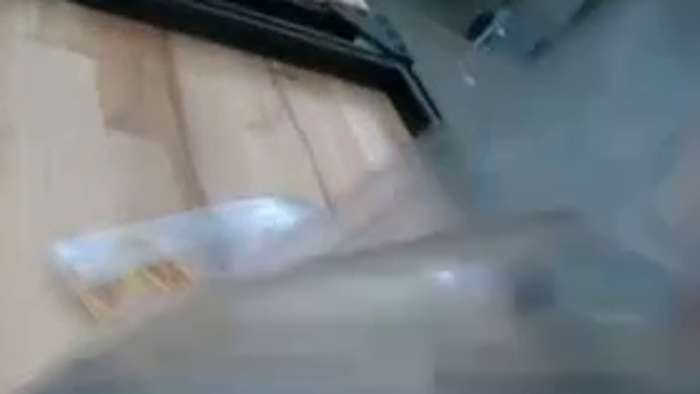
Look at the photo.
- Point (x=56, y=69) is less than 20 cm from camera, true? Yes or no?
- no
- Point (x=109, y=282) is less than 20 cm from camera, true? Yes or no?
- no
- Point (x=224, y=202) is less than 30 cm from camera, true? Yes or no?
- no
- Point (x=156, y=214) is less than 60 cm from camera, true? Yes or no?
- yes
